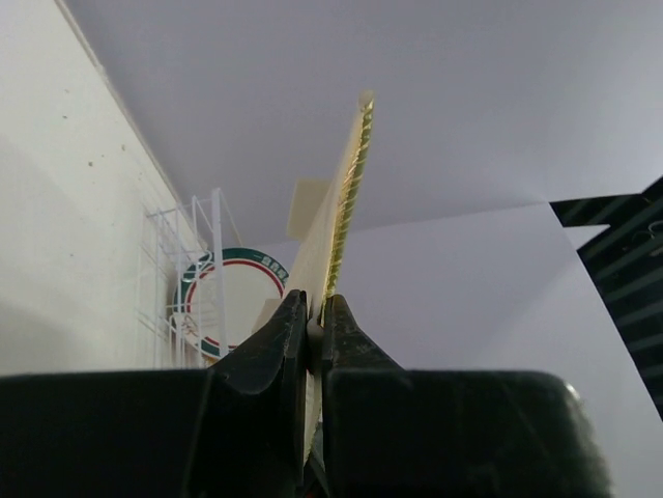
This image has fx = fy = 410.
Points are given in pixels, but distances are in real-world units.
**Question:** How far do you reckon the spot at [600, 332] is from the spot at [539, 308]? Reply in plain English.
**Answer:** Taking depth into account, the spot at [600, 332] and the spot at [539, 308] are 14.5 centimetres apart.

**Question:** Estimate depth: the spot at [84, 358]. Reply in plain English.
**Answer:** From the look of it, the spot at [84, 358] is 38.1 centimetres from the camera.

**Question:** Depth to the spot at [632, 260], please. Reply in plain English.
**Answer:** From the look of it, the spot at [632, 260] is 241.4 centimetres from the camera.

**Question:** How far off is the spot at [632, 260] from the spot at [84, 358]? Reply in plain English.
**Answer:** The straight-line distance between the spot at [84, 358] and the spot at [632, 260] is 287.5 centimetres.

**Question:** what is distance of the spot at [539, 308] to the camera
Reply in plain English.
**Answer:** The spot at [539, 308] appears at a camera distance of 97.6 centimetres.

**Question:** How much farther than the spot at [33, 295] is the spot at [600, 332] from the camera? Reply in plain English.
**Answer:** With the spot at [33, 295] set to zero depth, the spot at [600, 332] sits at 62.5 centimetres.

